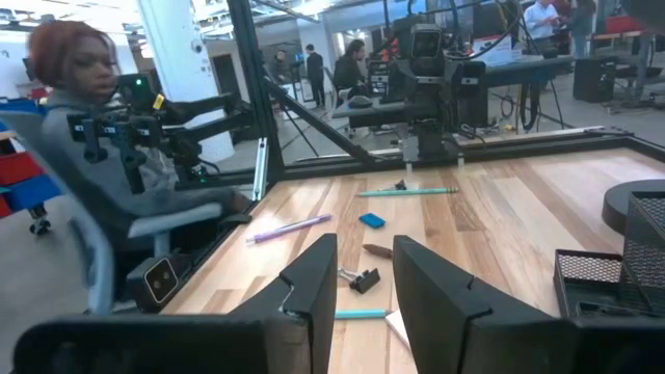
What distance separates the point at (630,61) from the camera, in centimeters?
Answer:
Around 383.9 cm.
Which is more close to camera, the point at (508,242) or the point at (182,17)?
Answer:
The point at (508,242) is closer to the camera.
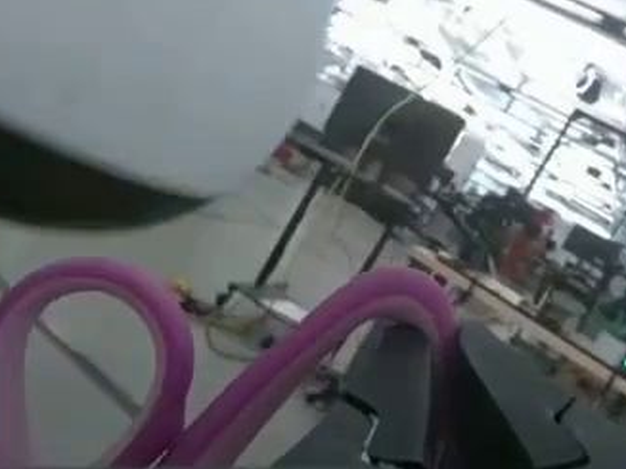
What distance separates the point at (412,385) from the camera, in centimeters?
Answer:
Around 7.7 cm.
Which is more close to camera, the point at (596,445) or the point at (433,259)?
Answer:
The point at (596,445) is closer to the camera.
